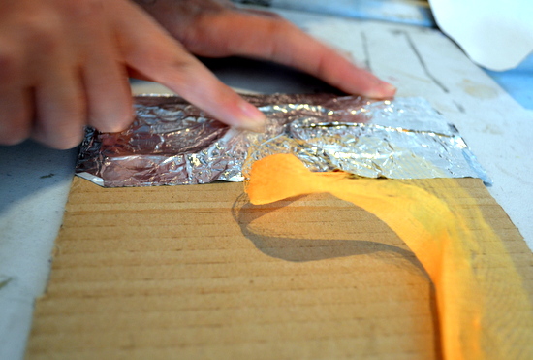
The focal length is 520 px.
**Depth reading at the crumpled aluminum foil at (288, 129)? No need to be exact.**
27cm

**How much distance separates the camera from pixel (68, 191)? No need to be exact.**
24cm

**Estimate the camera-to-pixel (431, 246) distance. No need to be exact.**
22cm

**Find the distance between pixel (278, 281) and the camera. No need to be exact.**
21cm

